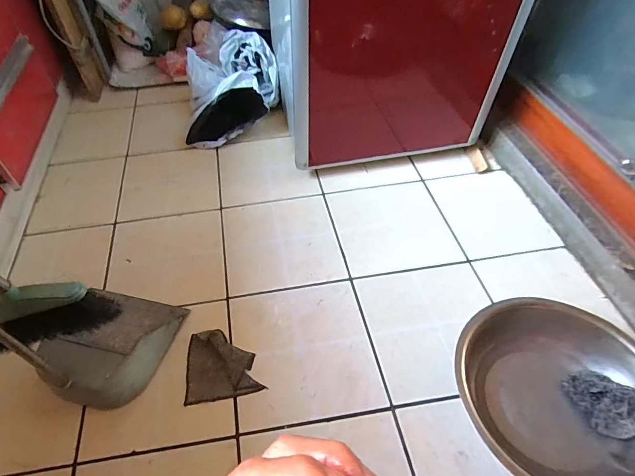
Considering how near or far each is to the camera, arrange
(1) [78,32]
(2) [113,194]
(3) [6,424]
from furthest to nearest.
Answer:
(1) [78,32]
(2) [113,194]
(3) [6,424]

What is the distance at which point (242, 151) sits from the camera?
3.984 ft

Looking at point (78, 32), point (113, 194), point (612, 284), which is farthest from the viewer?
point (78, 32)

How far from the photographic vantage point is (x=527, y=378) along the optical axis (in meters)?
0.807

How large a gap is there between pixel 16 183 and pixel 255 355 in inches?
29.68

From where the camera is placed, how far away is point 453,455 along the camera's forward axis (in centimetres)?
72.5

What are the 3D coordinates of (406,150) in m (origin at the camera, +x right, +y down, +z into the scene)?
(0.269, -0.270, 1.219)

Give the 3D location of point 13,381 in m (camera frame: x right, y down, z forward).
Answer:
(-0.664, 0.314, 0.778)

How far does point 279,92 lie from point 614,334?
3.624 ft

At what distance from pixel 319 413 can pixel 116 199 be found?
0.830 m

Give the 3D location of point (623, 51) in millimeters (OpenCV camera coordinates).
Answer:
(840, -518, 1161)

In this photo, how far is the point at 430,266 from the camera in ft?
3.224

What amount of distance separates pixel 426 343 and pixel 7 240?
1.062 metres

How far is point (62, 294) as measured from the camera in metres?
0.531

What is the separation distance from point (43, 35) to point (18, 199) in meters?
0.599

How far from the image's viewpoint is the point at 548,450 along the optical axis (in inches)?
30.48

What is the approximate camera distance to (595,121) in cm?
126.1

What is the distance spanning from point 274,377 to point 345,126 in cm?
78.7

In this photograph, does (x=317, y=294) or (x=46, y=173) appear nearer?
(x=317, y=294)

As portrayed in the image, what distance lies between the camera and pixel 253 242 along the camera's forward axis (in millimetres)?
1009

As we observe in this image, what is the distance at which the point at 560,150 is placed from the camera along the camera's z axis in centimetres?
108.1

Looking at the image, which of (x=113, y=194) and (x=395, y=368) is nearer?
(x=395, y=368)

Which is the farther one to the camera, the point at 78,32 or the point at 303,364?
the point at 78,32
